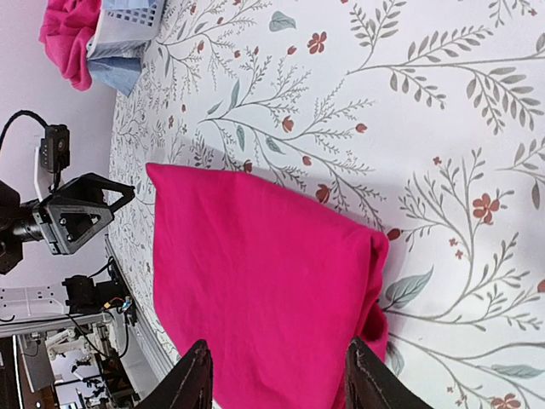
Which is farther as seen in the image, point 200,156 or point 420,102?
point 200,156

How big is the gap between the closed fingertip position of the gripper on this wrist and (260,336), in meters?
0.110

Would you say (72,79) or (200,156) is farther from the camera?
(72,79)

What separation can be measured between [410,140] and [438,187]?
2.8cm

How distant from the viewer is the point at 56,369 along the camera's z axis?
2794 mm

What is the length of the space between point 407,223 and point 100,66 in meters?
0.525

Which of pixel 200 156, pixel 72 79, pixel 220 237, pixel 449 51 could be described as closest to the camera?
pixel 449 51

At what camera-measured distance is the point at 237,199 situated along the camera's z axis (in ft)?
0.730

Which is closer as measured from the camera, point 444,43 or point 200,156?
point 444,43

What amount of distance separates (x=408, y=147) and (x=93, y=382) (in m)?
4.447

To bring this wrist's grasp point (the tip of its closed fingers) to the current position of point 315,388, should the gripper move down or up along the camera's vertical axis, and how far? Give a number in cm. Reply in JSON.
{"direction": "down", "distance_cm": 5.8}

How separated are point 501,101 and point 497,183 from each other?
37 millimetres

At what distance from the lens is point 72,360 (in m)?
3.010

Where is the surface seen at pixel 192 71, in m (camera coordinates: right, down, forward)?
(-0.092, -0.149, 0.299)

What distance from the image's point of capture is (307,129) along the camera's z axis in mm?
184

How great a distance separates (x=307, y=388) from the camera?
15.4 cm

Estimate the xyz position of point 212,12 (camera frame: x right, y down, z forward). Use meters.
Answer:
(-0.067, -0.208, 0.267)

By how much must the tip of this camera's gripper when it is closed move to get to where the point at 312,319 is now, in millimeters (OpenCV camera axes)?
(20, 12, 58)

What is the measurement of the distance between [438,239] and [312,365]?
3.95 inches

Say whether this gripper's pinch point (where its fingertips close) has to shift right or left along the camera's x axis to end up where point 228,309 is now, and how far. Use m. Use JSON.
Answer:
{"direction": "left", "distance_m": 0.039}

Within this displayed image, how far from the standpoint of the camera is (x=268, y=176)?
215mm

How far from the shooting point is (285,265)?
172mm

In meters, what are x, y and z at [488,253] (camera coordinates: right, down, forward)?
(0.099, 0.023, 0.108)

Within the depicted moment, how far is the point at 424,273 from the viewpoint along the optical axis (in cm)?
13.2

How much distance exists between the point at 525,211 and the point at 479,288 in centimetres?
4.2

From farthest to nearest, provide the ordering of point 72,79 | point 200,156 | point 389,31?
point 72,79 → point 200,156 → point 389,31

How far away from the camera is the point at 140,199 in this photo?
0.458 meters
